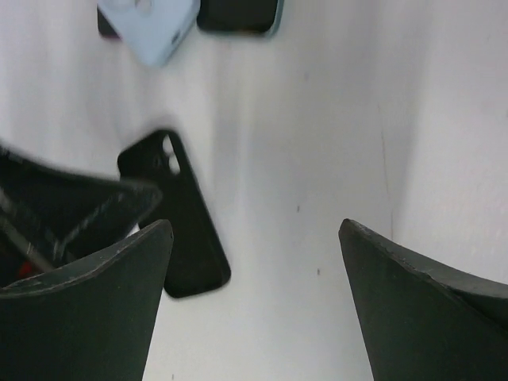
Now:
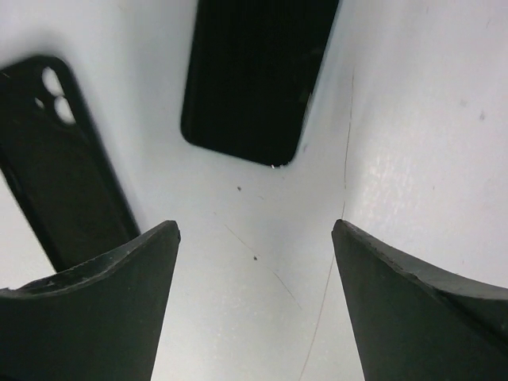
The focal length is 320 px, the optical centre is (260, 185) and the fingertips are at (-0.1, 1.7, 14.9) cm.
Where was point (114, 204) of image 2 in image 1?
[205, 230]
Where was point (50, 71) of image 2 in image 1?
[166, 138]
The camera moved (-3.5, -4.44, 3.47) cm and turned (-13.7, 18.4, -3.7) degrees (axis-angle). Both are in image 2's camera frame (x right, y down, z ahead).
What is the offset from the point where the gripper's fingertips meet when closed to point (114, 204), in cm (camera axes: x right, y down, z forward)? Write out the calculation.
In image 1: (205, 230)
Lens distortion: small
With the camera's turn undone = (205, 230) rotated by (13.7, -18.4, 3.7) degrees = (88, 145)
Disparity in y = 145 - 204 = -59 px
Pixels from centre = 145 - 185 = -40 px
Depth = (focal length * move down - pixels from centre * move ahead) / disparity = (320 * (-4.44) - (-40) * 3.47) / (-59) = (-1420.8 - (-138.8)) / (-59) = -1282 / (-59) = 21.7 cm
Right of the camera = (x - centre x) * depth / focal length = (114 - 260) * 21.7 / 320 = -9.9 cm
Down from the camera = (y - centre y) * depth / focal length = (204 - 185) * 21.7 / 320 = 1.3 cm
Offset = (right, down, depth) - fingertips = (-9.9, 1.3, 21.7) - (-0.1, 1.7, 14.9) = (-9.8, -0.4, 6.8) cm
Is that point where the fingertips would close? no
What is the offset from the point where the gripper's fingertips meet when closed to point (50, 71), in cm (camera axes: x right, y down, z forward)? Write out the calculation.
In image 1: (166, 138)
Lens distortion: small
With the camera's turn undone = (166, 138) rotated by (13.7, -18.4, 3.7) degrees = (31, 27)
Disparity in y = 27 - 71 = -44 px
Pixels from centre = 27 - 185 = -158 px
Depth = (focal length * move down - pixels from centre * move ahead) / disparity = (320 * (-4.44) - (-158) * 3.47) / (-44) = (-1420.8 - (-548.26)) / (-44) = -872.54 / (-44) = 19.8 cm
Right of the camera: about -13.2 cm
Down from the camera: about -7.1 cm
Offset = (right, down, depth) - fingertips = (-13.2, -7.1, 19.8) - (-0.1, 1.7, 14.9) = (-13.1, -8.8, 4.9) cm
Is that point where the fingertips would close? no
